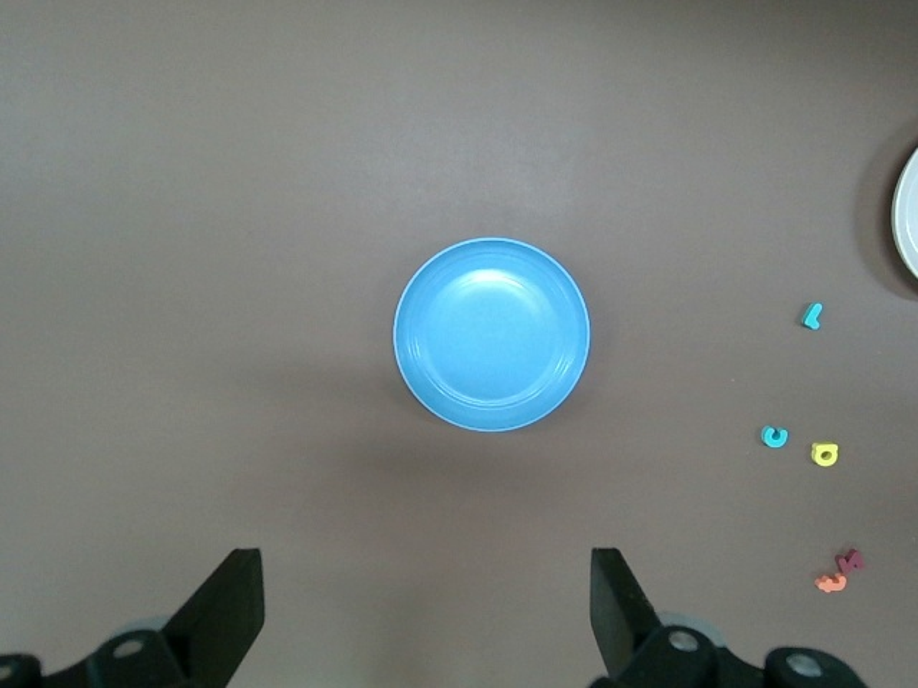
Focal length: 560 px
The estimated width of the blue plate is 20cm.
